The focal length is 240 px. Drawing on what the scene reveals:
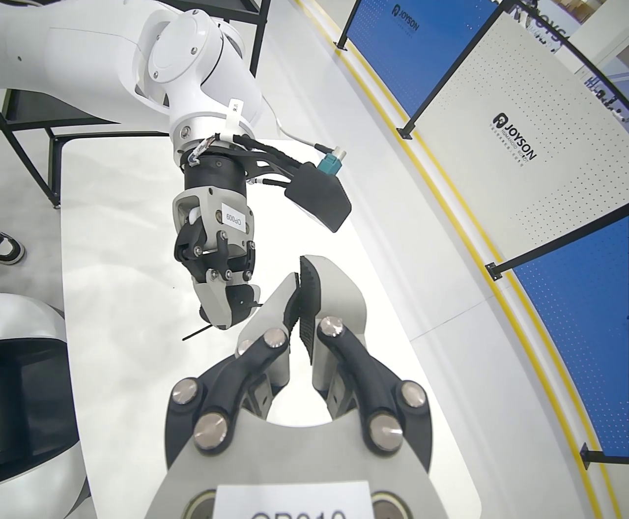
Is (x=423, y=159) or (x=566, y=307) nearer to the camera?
(x=566, y=307)

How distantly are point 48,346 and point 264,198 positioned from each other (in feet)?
1.946

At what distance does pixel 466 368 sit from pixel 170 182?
156.0 cm

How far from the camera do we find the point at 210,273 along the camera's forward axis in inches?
7.23

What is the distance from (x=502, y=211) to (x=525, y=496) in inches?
63.85

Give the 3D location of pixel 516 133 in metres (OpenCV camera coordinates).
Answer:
(1.241, -0.726, 1.321)

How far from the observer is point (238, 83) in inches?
8.52

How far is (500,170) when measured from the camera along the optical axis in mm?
1450

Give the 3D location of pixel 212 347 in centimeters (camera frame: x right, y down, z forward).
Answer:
(-15.7, 15.0, 38.7)

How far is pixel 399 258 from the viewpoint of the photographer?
1368mm

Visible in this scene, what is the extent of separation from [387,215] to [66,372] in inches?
59.56

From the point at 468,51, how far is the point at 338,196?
2033 millimetres

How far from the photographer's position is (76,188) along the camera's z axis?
411 mm

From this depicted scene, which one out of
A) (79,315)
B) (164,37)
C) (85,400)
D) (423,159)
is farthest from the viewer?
(423,159)

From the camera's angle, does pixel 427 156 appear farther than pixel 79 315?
Yes

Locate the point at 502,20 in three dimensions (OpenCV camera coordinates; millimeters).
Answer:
(1147, -1388, 1210)

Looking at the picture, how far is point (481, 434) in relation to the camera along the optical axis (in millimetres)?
1124

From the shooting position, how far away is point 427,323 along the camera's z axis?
1258 millimetres

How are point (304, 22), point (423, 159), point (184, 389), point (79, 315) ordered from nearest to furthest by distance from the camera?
point (184, 389), point (79, 315), point (423, 159), point (304, 22)

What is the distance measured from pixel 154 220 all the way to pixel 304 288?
0.444 m

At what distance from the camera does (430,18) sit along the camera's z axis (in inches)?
59.79

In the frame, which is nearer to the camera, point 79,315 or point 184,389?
point 184,389

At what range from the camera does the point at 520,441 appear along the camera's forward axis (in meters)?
1.193
